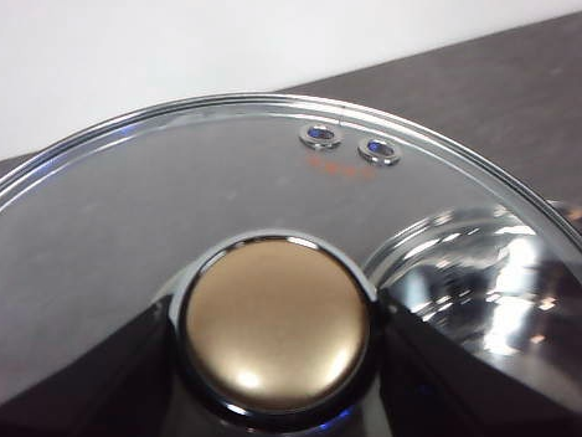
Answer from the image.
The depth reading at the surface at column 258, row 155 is twenty-one centimetres.
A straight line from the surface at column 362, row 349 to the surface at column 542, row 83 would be seventy-seven centimetres long.
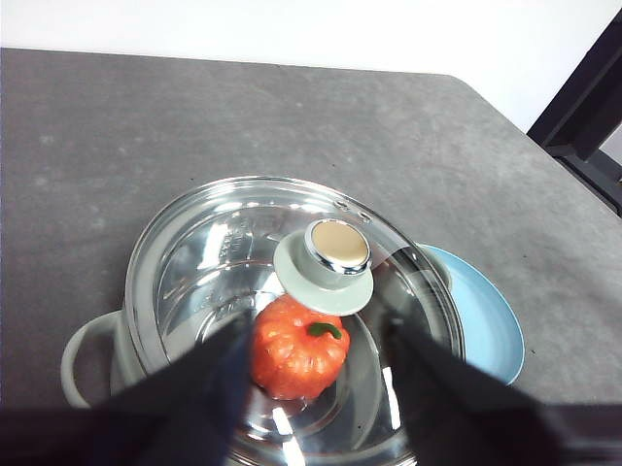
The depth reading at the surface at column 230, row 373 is eleven centimetres.
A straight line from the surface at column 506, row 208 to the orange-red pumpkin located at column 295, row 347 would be fifty-eight centimetres long.
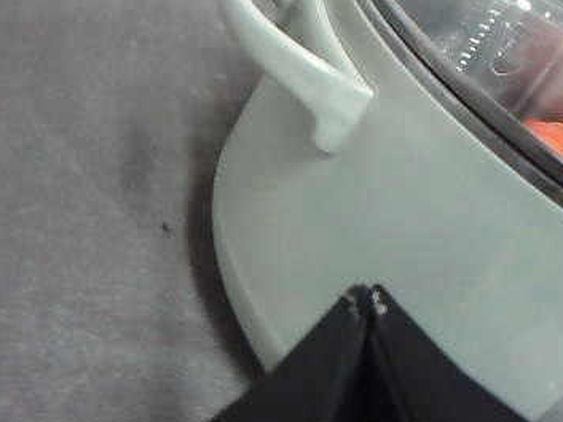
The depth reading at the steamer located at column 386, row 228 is twenty centimetres.
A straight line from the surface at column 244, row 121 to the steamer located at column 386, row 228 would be nine centimetres long.
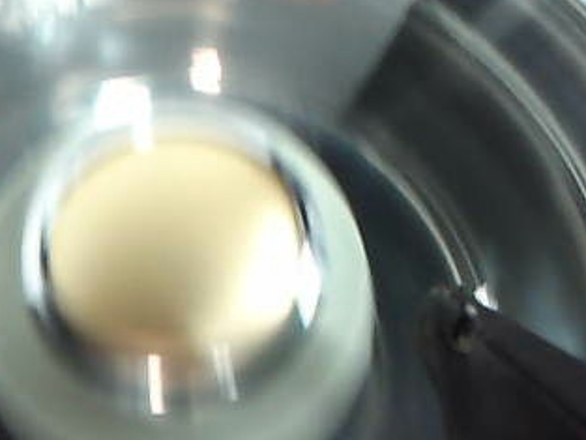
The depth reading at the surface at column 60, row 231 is thirteen centimetres.
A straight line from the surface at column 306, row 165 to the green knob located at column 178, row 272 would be three centimetres long.
